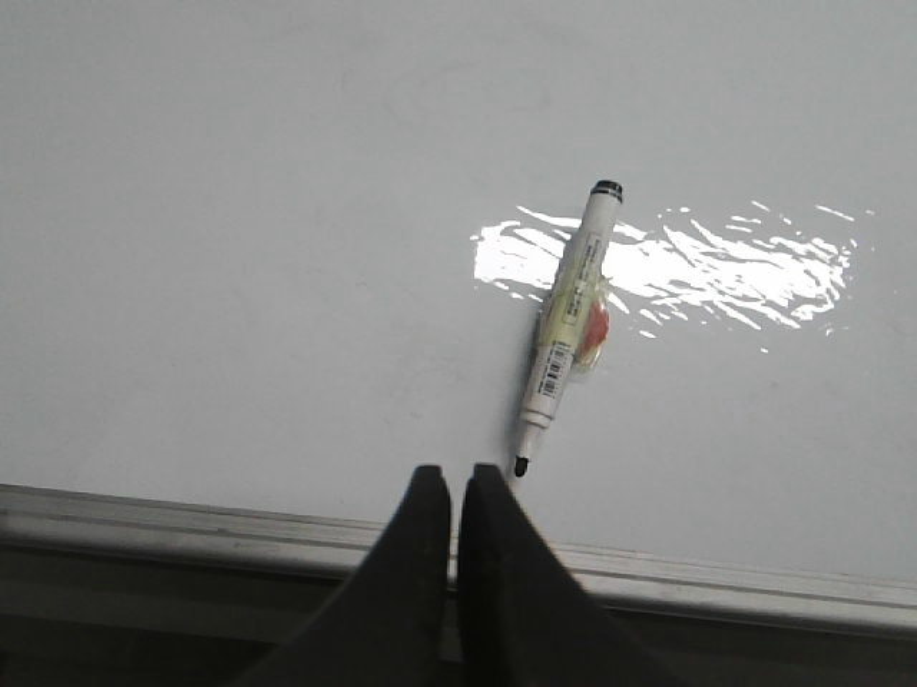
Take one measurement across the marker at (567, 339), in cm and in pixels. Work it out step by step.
Physical size ≈ 13.4 cm
Endpoints: (520, 475), (621, 188)
Size in pixels = √((621 - 520)² + (475 - 188)²) = 304 px
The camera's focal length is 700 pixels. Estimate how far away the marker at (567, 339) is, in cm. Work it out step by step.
Depth = focal length × physical size / size in pixels = 700 × 13.4 / 304 = 30.9 cm
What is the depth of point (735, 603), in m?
0.28
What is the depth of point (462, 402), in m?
0.30
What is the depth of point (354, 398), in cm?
29.8
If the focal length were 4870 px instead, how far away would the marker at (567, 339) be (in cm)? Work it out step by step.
Depth = focal length × physical size / size in pixels = 4870 × 13.4 / 304 = 214.7 cm
